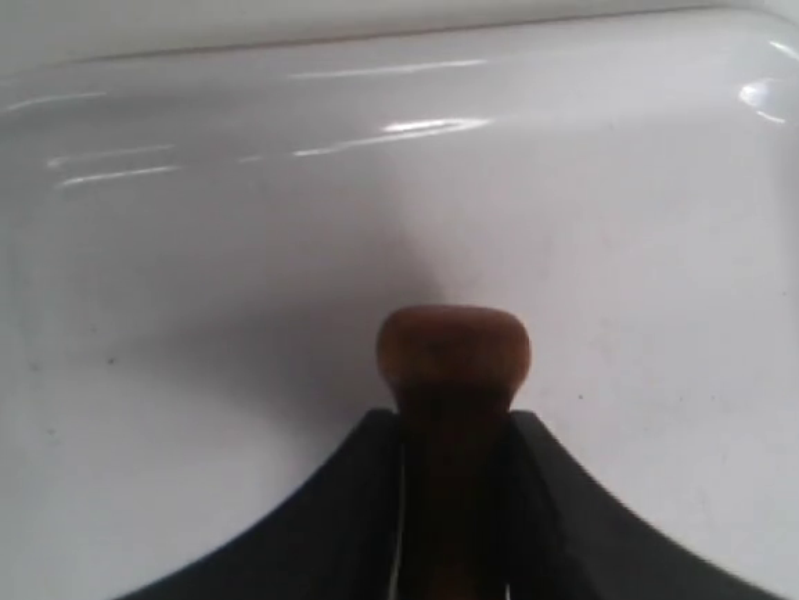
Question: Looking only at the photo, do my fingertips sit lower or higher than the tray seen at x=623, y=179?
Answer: Lower.

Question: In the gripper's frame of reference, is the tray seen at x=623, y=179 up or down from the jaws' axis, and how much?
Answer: Up by 1.8 inches.

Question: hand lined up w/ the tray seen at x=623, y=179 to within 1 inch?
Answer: No.

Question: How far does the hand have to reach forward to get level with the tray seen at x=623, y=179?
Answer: ~2.2 inches.

